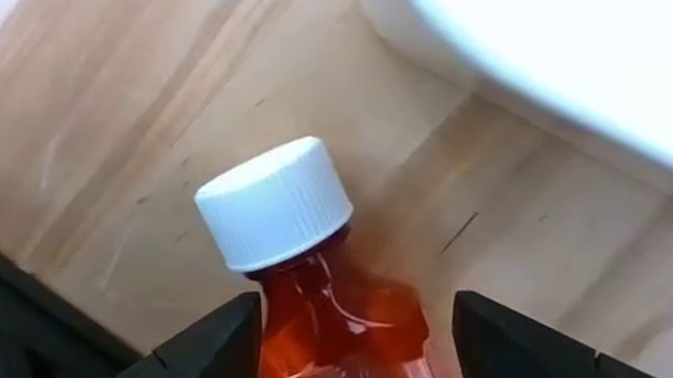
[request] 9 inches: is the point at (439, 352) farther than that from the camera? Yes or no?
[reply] no
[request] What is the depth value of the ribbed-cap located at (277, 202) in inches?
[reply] 4
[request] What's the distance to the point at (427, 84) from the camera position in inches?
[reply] 5
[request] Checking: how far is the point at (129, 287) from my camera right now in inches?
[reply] 5
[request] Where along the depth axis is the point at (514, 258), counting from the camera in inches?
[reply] 5
